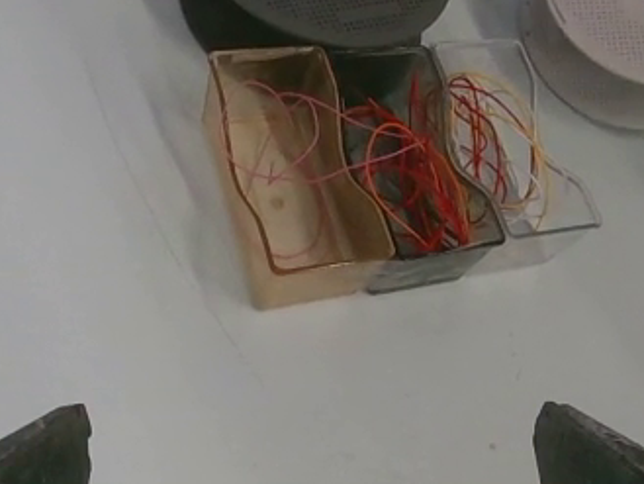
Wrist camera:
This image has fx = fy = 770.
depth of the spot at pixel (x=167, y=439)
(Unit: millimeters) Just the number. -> 443
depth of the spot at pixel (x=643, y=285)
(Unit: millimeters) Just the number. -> 604
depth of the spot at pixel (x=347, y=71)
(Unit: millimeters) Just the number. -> 547
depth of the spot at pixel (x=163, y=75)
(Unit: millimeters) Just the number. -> 568
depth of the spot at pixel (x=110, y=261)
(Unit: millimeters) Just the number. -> 487
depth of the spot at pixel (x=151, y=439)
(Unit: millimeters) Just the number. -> 441
